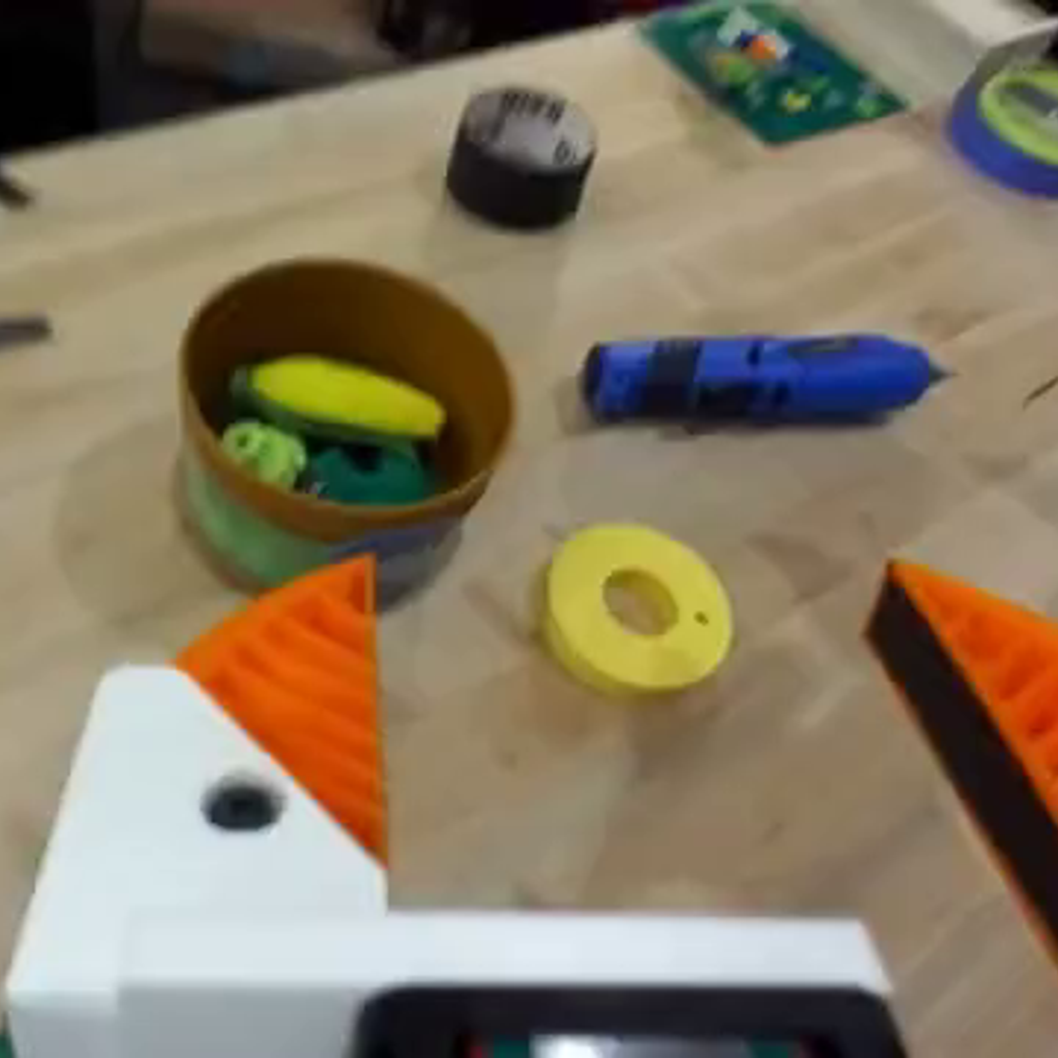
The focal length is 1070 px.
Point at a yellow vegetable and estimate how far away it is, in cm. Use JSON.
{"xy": [324, 392], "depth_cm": 45.7}
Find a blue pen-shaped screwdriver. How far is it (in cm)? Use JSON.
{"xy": [750, 377], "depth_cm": 56.5}
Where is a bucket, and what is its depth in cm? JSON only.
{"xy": [339, 310], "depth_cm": 49.0}
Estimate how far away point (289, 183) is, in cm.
65.4
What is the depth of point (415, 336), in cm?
49.0
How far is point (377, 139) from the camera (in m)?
0.696
